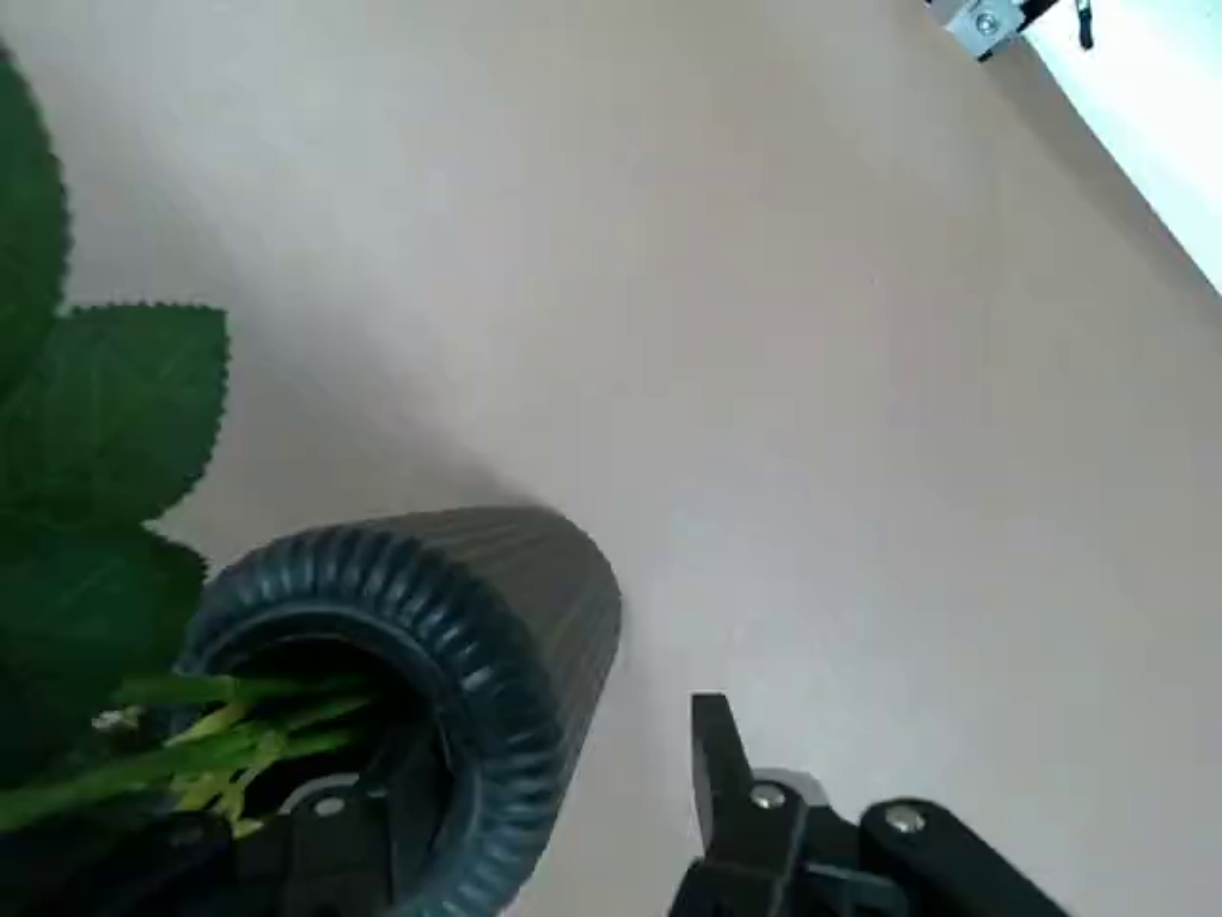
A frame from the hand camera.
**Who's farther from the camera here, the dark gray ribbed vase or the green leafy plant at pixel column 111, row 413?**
The dark gray ribbed vase

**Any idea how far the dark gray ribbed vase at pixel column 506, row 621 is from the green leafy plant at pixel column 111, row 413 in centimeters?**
8.2 cm

